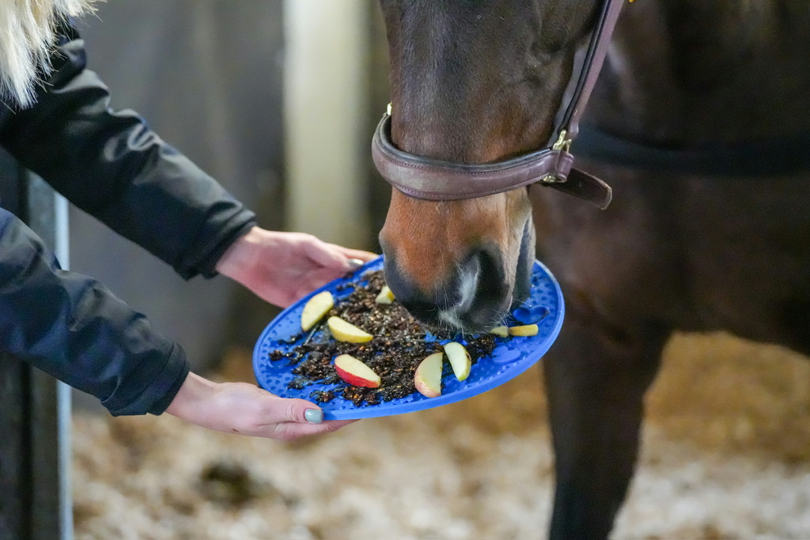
the blue lick mat at (452,390) ↔ the apple slice at (356,371) distance = 0.11m
camera-to-jacket cuff at (159,388) distance = 1.12m
lens-to-blue lick mat distance = 1.10m
